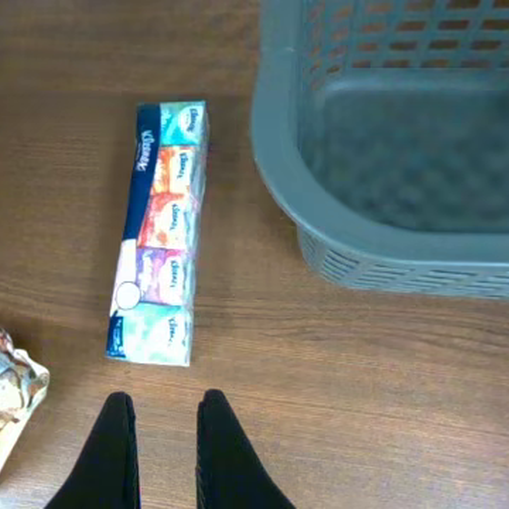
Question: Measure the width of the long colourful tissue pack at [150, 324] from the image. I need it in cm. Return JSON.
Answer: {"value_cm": 7.3}

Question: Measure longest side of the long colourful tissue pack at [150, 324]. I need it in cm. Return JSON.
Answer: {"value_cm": 26.3}

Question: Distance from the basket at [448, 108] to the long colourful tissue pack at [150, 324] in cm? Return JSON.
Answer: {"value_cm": 37.2}

